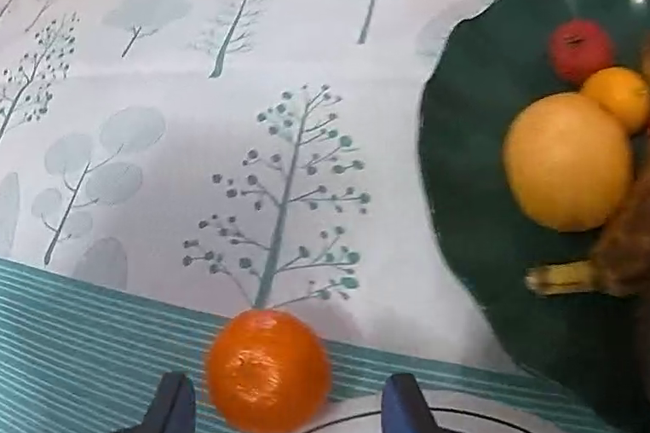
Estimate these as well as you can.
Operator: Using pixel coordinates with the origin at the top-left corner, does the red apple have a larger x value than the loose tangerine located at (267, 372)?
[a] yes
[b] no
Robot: [a] yes
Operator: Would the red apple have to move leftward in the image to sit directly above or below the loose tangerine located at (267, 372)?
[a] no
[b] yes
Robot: [b] yes
